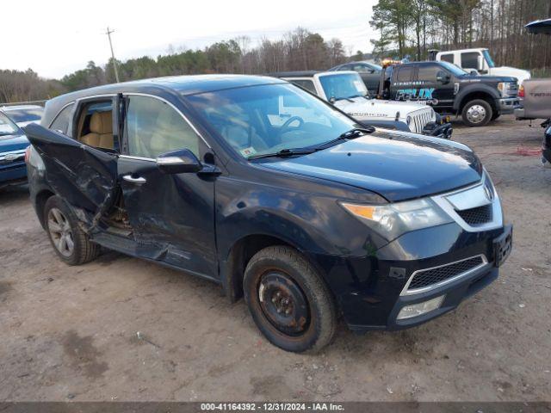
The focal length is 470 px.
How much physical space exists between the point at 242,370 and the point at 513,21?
33.0 metres

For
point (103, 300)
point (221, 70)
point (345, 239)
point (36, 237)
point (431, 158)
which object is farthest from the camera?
point (221, 70)

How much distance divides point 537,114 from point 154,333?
914 cm

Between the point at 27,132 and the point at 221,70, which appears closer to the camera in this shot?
the point at 27,132

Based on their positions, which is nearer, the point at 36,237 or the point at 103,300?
the point at 103,300

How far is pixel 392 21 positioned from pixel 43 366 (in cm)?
4231

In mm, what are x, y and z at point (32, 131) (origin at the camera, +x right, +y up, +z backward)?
(-2392, 741, -4621)

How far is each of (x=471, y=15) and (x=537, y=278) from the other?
33.8 meters

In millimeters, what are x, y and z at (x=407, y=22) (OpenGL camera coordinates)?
(10970, 15258, -39000)

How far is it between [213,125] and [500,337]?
2489mm

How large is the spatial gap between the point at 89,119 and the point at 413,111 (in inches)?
209

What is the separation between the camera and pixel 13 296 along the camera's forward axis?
4.57m

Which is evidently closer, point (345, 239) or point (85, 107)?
point (345, 239)

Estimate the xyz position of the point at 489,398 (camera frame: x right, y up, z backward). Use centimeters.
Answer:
(120, -108, -264)

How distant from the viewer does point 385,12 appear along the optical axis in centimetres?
4041

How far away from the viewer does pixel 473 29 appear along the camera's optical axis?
3269 cm

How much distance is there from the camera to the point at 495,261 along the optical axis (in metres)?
2.95

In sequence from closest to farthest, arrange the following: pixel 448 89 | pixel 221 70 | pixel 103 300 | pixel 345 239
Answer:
pixel 345 239 < pixel 103 300 < pixel 448 89 < pixel 221 70

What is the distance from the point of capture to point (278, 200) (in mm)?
2918

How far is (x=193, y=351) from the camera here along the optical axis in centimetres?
337

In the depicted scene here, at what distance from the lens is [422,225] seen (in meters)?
2.67

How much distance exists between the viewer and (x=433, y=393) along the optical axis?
2725 millimetres

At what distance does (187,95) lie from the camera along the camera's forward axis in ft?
12.0
